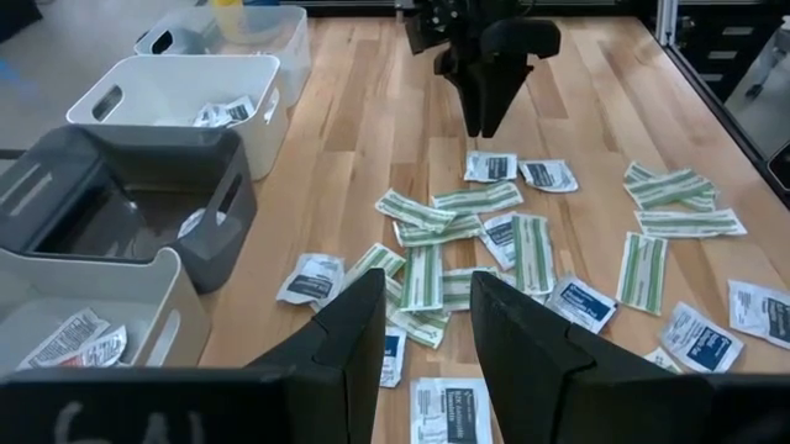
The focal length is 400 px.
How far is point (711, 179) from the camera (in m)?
0.424
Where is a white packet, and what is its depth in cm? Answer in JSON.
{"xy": [704, 345], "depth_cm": 30.5}
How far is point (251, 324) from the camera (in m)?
0.329
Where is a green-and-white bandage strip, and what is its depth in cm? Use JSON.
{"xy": [486, 199], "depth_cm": 41.3}
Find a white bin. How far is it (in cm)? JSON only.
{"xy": [154, 90], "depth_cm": 49.6}
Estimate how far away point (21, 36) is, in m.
2.735
